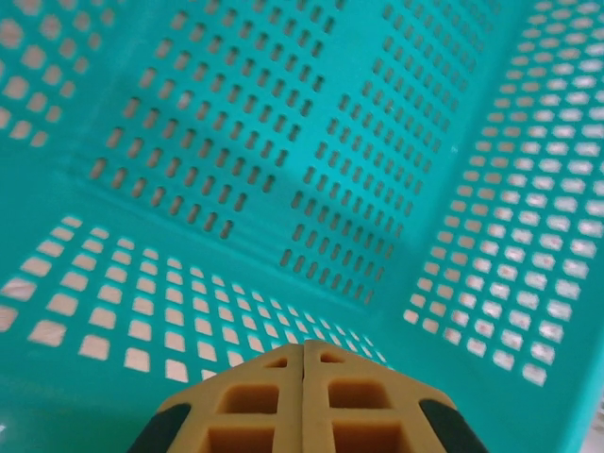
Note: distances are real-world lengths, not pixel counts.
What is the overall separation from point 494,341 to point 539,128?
12.0 centimetres

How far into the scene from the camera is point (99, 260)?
13.1 cm

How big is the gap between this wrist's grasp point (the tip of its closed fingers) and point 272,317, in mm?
82

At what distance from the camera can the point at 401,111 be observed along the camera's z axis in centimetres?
22.2

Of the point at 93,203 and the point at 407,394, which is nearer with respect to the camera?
the point at 407,394

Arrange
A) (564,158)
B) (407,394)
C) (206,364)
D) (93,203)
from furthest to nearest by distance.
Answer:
(564,158)
(93,203)
(206,364)
(407,394)

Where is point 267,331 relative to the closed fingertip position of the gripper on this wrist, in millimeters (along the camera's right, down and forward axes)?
(-14, 13, 66)

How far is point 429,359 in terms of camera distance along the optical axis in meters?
0.198

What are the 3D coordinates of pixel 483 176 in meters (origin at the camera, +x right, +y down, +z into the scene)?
(0.112, -0.029, 0.220)

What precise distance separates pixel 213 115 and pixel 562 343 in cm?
18.9

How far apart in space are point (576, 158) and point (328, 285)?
144 mm

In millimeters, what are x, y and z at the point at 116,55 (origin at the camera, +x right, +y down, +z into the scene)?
(-76, -71, 153)

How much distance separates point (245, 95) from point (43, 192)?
97mm

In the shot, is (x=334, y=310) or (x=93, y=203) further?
(x=334, y=310)

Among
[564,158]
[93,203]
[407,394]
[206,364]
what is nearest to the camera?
[407,394]

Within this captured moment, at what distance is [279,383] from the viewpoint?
0.071m

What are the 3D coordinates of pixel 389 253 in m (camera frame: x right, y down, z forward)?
(0.057, 0.018, 0.232)

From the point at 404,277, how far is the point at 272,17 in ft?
0.543

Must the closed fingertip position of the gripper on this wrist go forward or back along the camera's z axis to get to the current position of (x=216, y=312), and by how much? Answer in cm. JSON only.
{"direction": "forward", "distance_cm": 5.6}

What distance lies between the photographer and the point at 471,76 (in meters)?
0.241

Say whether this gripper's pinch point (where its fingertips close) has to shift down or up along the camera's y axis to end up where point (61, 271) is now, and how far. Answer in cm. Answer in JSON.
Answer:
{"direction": "up", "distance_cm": 1.9}

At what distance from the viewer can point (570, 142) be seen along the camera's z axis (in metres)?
0.189

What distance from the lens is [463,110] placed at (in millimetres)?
242

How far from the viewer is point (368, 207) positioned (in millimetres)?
223

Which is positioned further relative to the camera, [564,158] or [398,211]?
[398,211]

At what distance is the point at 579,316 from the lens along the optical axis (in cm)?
15.9

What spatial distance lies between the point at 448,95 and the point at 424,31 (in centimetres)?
4.2
